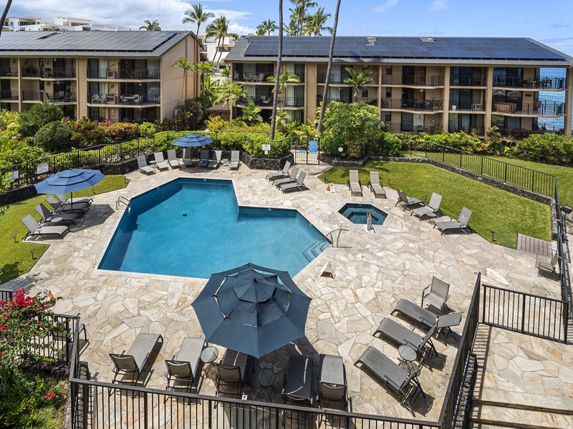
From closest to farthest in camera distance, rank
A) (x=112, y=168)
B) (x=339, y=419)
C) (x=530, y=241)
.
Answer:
1. (x=339, y=419)
2. (x=530, y=241)
3. (x=112, y=168)

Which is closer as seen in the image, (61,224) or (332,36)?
(61,224)

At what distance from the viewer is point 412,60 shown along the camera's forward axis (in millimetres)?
37326

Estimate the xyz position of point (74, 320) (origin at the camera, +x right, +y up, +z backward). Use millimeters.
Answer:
(-5031, -2530, -9419)

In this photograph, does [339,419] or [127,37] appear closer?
[339,419]

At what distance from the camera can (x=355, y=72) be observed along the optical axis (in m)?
39.4

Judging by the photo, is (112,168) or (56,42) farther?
(56,42)

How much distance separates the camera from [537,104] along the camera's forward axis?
36.3 meters

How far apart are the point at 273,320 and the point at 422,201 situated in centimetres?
1586

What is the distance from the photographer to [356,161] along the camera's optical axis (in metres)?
28.4

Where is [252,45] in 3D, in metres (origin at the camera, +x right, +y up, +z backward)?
(-3.71, 18.53, -43.03)

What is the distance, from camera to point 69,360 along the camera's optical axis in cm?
933

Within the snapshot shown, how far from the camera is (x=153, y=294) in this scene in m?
12.7

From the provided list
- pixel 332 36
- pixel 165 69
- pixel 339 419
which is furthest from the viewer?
pixel 165 69

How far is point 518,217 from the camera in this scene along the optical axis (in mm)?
19749

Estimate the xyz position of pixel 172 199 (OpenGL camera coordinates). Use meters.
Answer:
(-6.89, 0.93, -23.98)

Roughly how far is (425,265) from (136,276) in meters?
10.5

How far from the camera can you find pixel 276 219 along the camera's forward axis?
20619mm

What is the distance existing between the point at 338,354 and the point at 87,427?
572cm

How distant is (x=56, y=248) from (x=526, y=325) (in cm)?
1692

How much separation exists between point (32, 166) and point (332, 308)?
1940cm

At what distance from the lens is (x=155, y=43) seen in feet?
131

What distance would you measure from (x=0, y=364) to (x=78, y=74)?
127ft
